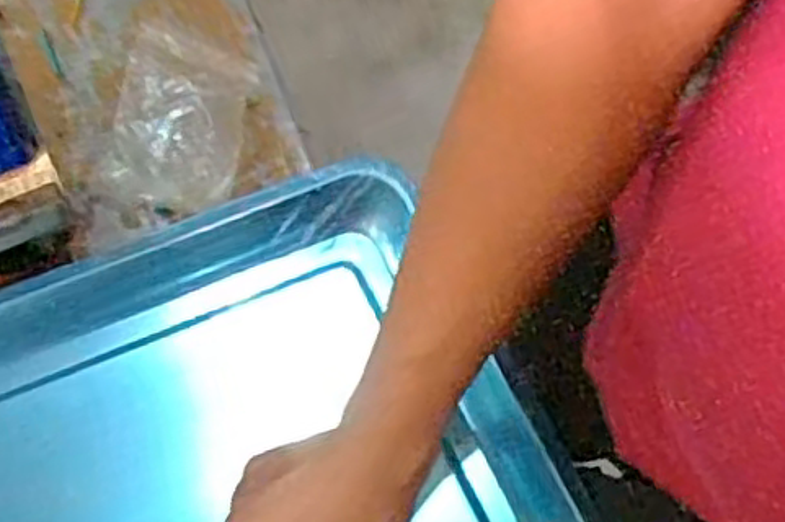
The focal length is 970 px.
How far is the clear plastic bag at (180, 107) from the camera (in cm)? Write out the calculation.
Opposite edges: (198, 36), (155, 217)
Physical size: about 12.7 cm
Apparent size = sqrt((198 - 155)^2 + (217 - 36)^2) = 186 px
Depth = focal length * physical size / apparent size = 970 * 12.7 / 186 = 66.2 cm
